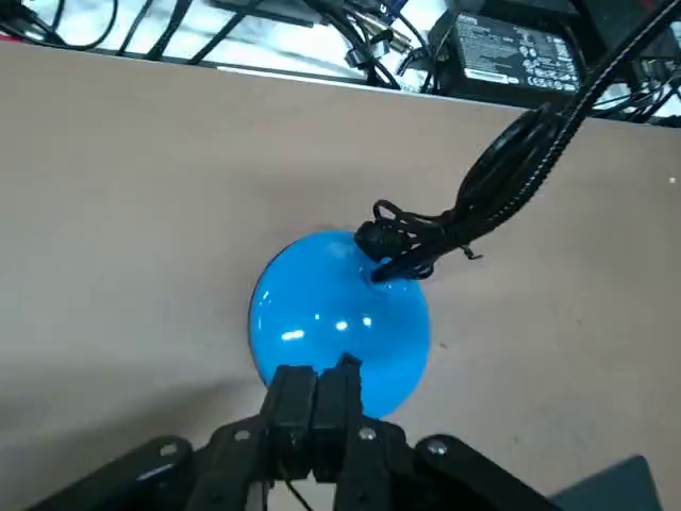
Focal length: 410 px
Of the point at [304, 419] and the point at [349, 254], the point at [349, 254] is lower.
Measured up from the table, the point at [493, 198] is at 15.0 centimeters.
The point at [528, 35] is 3.1 centimeters above the table.
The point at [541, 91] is 2.9 centimeters above the table.
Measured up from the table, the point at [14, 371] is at 0.0 centimeters.
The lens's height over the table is 28.4 centimeters.
